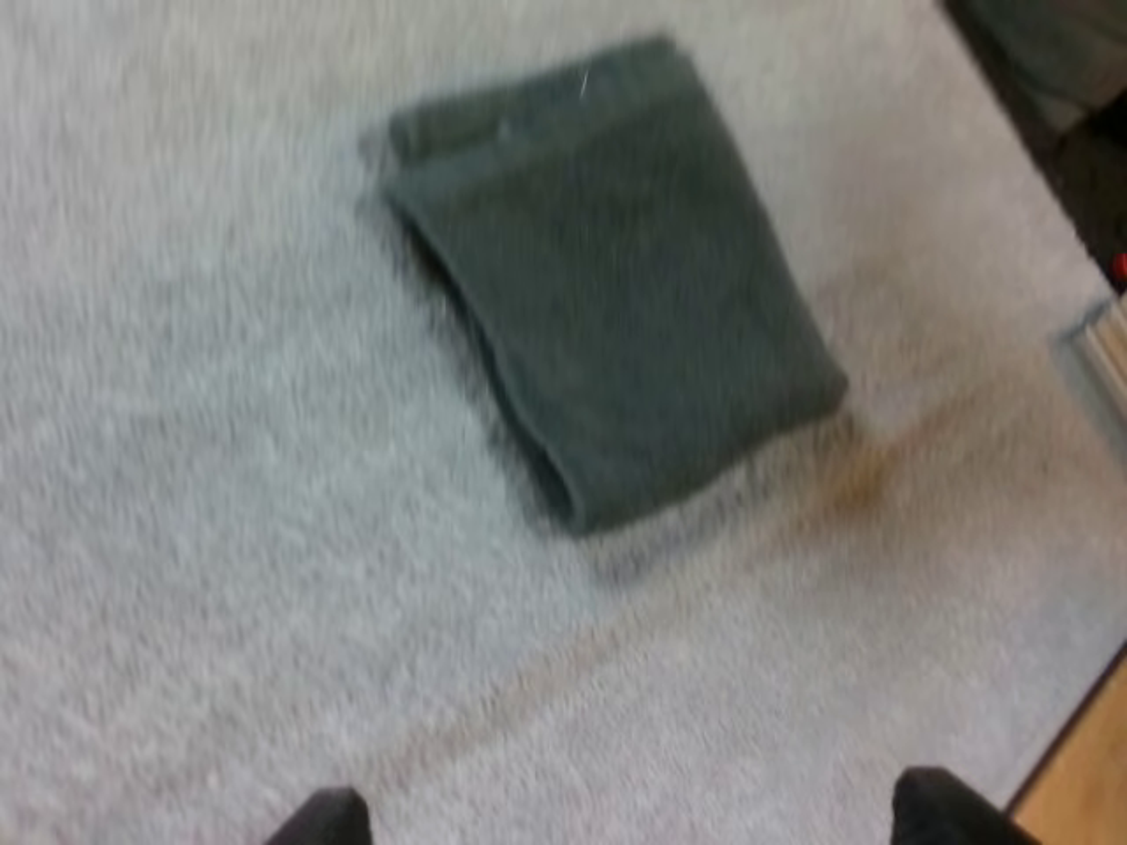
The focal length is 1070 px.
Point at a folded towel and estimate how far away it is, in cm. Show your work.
Position in the image: (617, 284)
Edges: (513, 82), (722, 469)
Span in the image = √((722 − 513)² + (469 − 82)²) = 440 px
Physical span ≈ 15.0 cm
Distance = focal length × physical span ÷ span in the image = 1070 × 15.0 ÷ 440 = 36.5 cm
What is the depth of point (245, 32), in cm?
31.7
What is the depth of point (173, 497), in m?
0.263
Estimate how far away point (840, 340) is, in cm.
42.2
